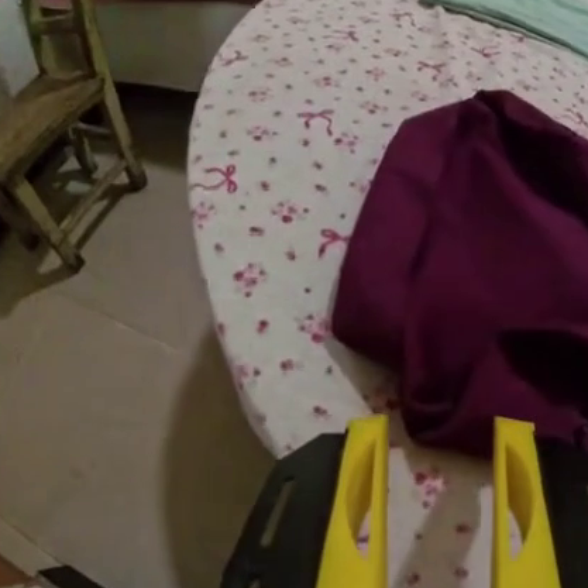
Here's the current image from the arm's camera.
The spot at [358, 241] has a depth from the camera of 7.4 in.
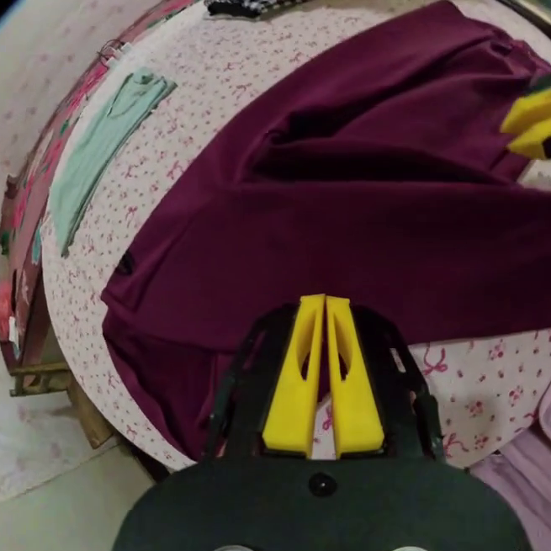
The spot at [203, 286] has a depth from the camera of 8.1 in.
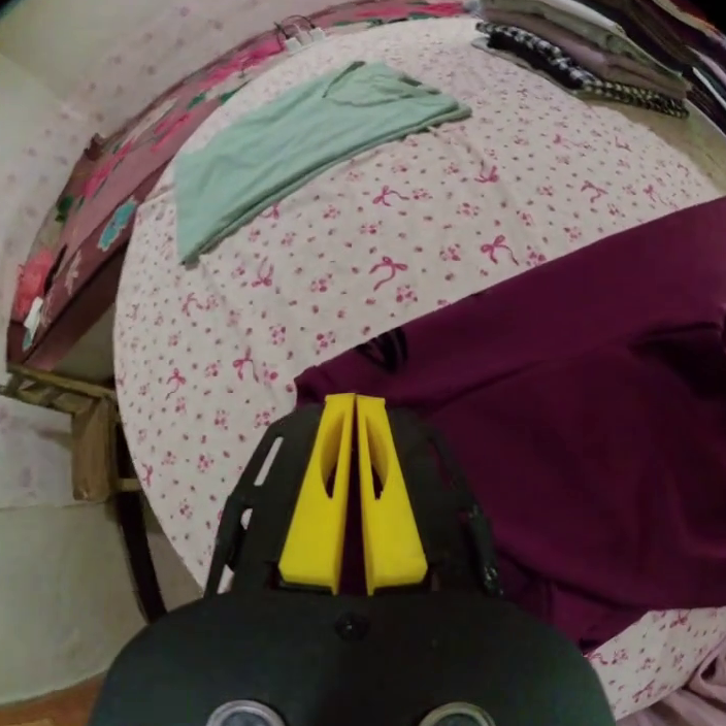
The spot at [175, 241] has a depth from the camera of 11.8 in.
